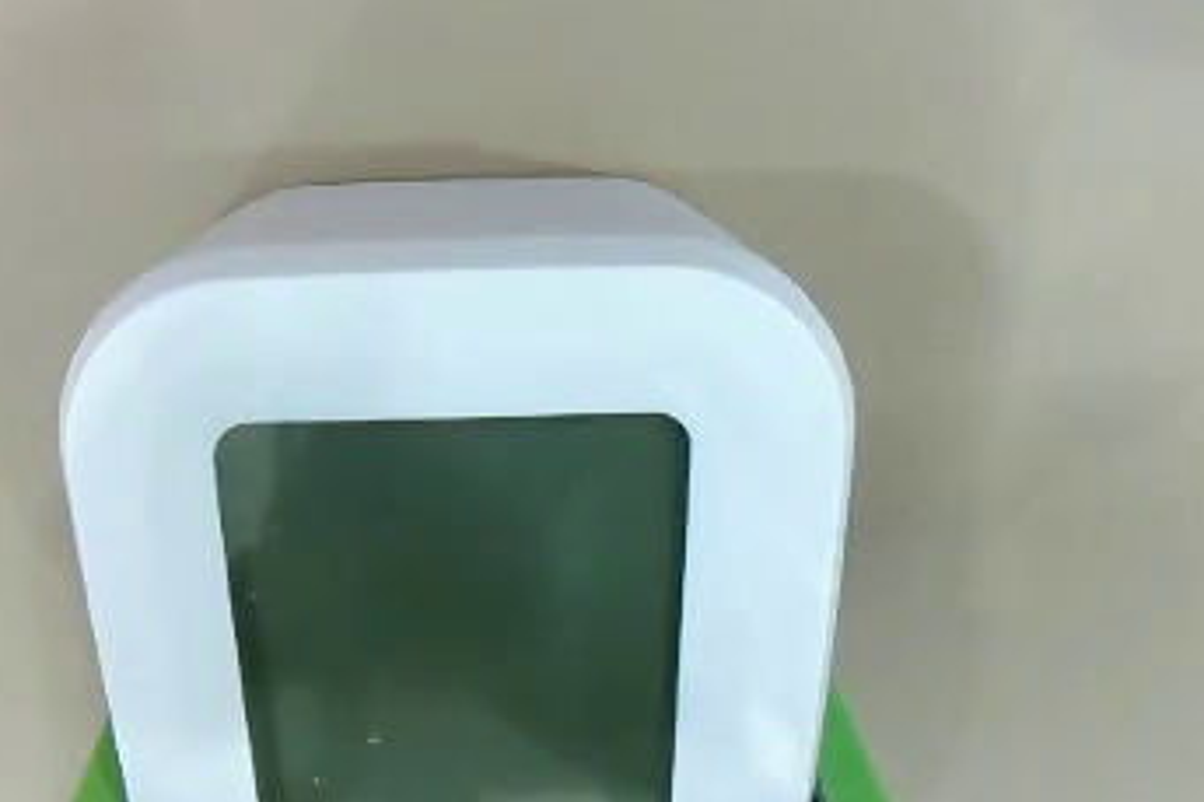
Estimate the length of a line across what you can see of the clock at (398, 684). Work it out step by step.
Physical size ≈ 6.7 cm
Endpoints: (105, 691), (826, 676)
Size in the image = sqrt((826 - 105)^2 + (691 - 676)^2) = 721 px
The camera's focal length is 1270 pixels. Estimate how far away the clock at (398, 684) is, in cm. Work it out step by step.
Distance = focal length * physical size / size in the image = 1270 * 6.7 / 721 = 11.8 cm
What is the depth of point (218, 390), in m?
0.104
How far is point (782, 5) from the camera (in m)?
0.138
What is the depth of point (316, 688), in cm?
11.3
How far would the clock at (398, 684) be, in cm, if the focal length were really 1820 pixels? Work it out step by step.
Distance = focal length * physical size / size in the image = 1820 * 6.7 / 721 = 16.9 cm
